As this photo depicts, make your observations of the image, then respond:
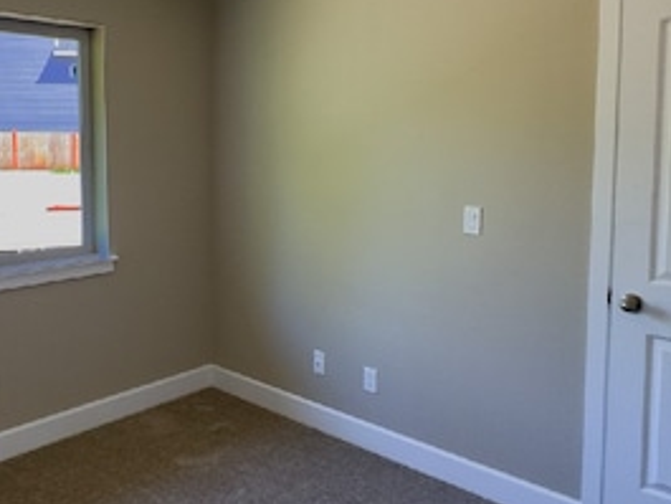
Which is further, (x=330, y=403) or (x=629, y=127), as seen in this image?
(x=330, y=403)

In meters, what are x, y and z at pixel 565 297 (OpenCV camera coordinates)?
(0.83, 0.15, 2.67)

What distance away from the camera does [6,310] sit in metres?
2.91

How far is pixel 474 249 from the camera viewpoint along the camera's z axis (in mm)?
2856

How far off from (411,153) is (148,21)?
1551mm

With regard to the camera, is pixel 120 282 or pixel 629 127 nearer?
pixel 629 127

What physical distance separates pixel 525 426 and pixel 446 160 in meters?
1.10

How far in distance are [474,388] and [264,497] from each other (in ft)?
3.21

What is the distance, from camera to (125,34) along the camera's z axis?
319cm

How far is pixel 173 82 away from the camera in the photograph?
348 centimetres

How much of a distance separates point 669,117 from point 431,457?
5.54 ft

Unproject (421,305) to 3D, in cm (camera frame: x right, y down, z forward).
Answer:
(35, 21, 306)

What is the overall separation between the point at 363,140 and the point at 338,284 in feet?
2.37

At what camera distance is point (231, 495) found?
9.28ft

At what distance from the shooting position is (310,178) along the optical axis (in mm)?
3342

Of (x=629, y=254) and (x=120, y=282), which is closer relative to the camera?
(x=629, y=254)

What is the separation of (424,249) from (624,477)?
1088 mm

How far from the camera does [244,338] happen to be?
3.79m

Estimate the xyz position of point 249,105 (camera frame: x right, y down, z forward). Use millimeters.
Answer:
(-491, -818, 3535)

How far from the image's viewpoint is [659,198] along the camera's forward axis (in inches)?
95.0

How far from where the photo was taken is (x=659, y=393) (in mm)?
2520
